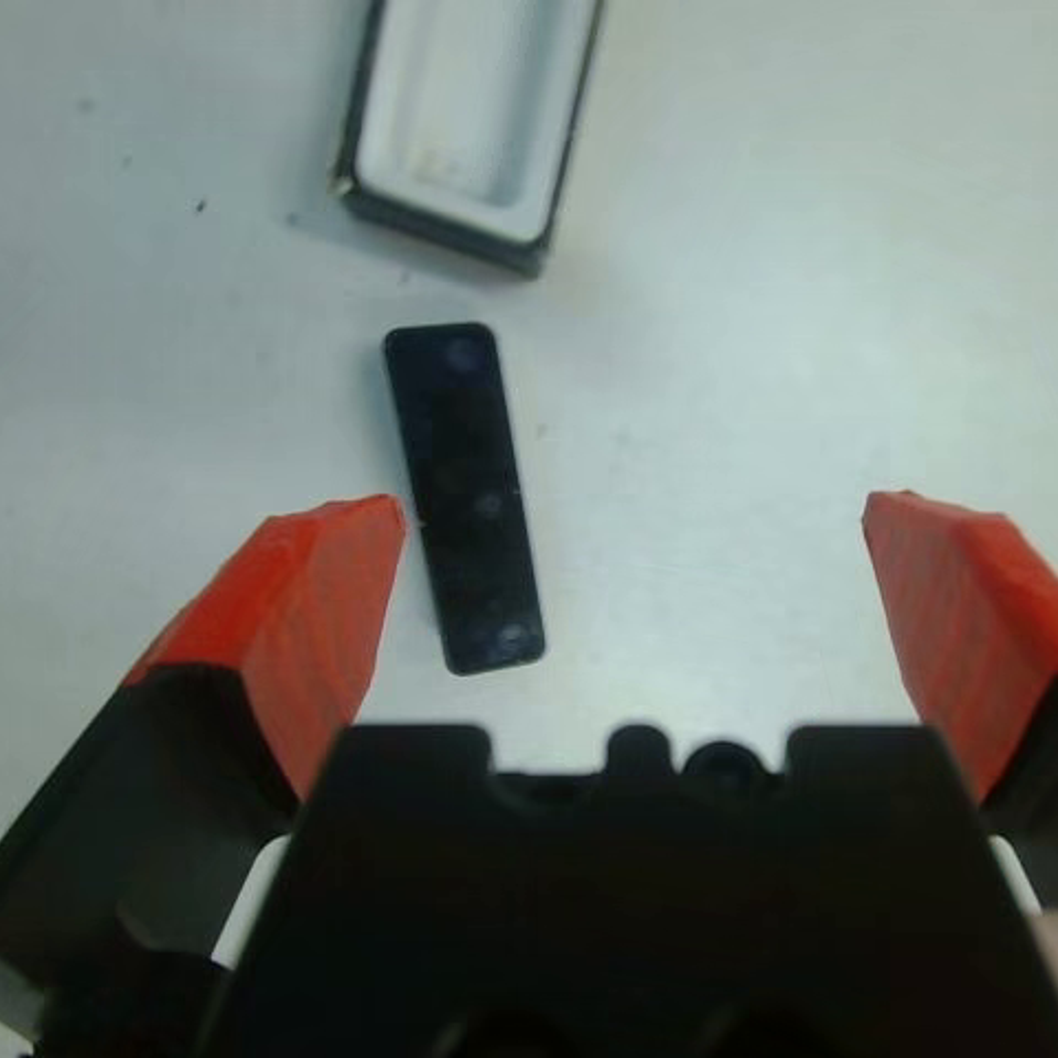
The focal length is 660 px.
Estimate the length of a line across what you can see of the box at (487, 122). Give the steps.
Actual span ≈ 4.9 cm
Opposite edges: (352, 91), (573, 142)
Span in the image = √((573 - 352)² + (142 - 91)²) = 227 px
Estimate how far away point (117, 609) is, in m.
0.168
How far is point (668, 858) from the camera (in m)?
0.049
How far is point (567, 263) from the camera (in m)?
0.177
